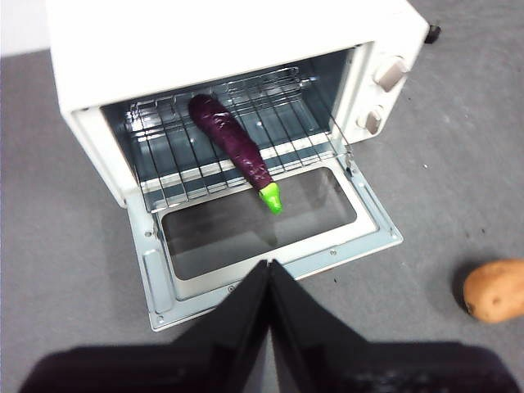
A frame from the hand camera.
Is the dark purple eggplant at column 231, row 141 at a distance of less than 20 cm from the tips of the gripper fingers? no
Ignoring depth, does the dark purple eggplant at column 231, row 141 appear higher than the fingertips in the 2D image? yes
